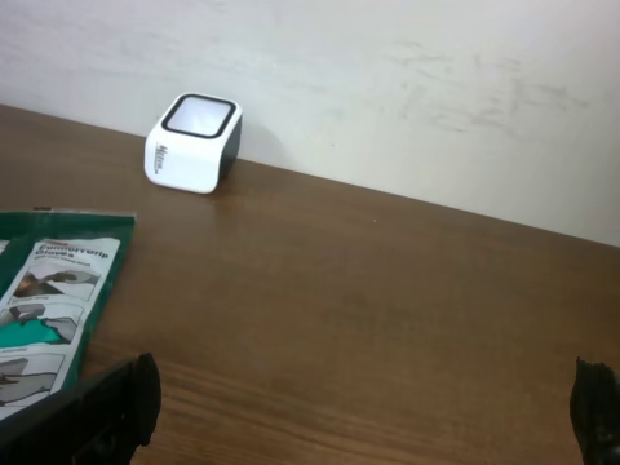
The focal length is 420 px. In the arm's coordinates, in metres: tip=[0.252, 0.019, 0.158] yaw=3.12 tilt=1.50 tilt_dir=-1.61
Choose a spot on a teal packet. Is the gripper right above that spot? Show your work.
Teal packet: at (32, 260)
Going straight down, the gripper lands: below the picture
Error right in the picture: about -0.237 m
Error up in the picture: about 0.214 m
Picture right, in the arm's axes = (cos(yaw), sin(yaw)) = (cos(3.12), sin(3.12)) = (-1.000, 0.022)
Picture up, in the arm's axes = (-sin(yaw), cos(yaw)) = (-0.022, -1.000)
Move = error right * picture right + error up * picture up = -0.237 * (-1.000, 0.022) + 0.214 * (-0.022, -1.000) = (0.232, -0.219) m
Target = tip + move = (0.252, 0.019) + (0.232, -0.219) = (0.484, -0.200) m
Distance to move = sqrt(0.232^2 + (-0.219)^2) = 0.319 m
Lined up (within 0.02 m)? 0.319 >= 0.02, so no
